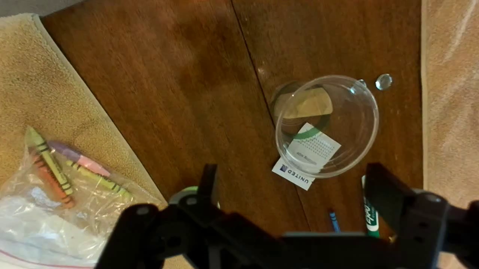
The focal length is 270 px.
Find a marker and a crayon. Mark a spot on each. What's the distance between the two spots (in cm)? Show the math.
Marker: at (70, 153), depth: about 31.4 cm
Crayon: at (35, 141), depth: about 30.6 cm
Gap across the image: about 3.6 cm
Depth gap = 31.4 - 30.6 = 0.8 cm
Distance = sqrt(gap across the image^2 + depth gap^2) = sqrt(3.6^2 + 0.8^2) = 3.7 cm
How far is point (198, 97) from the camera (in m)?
0.325
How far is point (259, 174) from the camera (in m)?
0.373
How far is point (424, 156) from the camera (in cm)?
40.1
